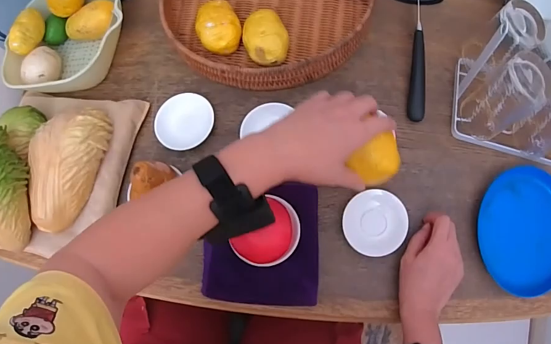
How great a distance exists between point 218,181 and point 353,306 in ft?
0.848

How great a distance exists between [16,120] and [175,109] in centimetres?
24.6

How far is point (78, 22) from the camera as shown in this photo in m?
0.539

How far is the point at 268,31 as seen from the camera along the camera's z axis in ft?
1.622

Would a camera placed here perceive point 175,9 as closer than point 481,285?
No

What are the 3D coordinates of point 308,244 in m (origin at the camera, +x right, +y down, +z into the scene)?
(0.040, 0.089, 0.457)

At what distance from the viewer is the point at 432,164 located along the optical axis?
0.487 meters

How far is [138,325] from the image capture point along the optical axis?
516 millimetres

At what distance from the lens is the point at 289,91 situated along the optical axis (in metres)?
0.533

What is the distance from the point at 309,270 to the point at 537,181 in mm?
349

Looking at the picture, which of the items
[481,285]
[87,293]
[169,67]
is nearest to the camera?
[87,293]

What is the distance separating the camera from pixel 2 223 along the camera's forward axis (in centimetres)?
40.7

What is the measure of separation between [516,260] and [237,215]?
0.379 meters

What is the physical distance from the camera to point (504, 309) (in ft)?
1.386

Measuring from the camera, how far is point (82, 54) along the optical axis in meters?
0.582

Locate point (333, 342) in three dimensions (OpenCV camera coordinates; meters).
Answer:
(0.088, 0.252, 0.516)

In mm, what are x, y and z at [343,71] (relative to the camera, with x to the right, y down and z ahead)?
(100, -147, 536)

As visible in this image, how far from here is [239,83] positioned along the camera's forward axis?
51.9cm

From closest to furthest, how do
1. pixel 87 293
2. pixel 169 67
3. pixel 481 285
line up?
1. pixel 87 293
2. pixel 481 285
3. pixel 169 67

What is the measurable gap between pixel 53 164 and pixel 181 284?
0.231 metres

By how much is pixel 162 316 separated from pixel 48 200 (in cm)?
24.5

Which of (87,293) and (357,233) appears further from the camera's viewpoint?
(357,233)
